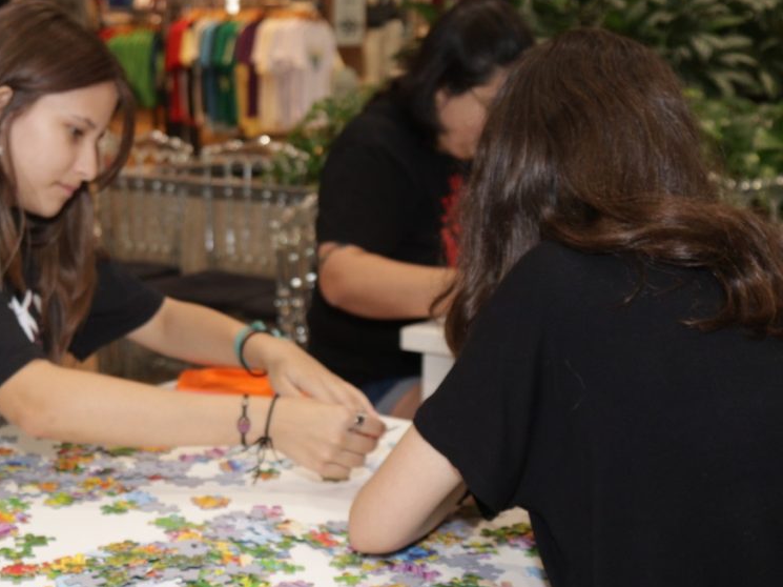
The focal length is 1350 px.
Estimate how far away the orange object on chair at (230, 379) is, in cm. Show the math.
Edge pixels: (177, 379), (271, 385)
Actual size ≈ 18.4 cm
Size in the image = √((271 − 177)² + (385 − 379)²) = 94 px
Distance from the camera = focal length × actual size / size in the image = 1350 × 18.4 / 94 = 264.3 cm
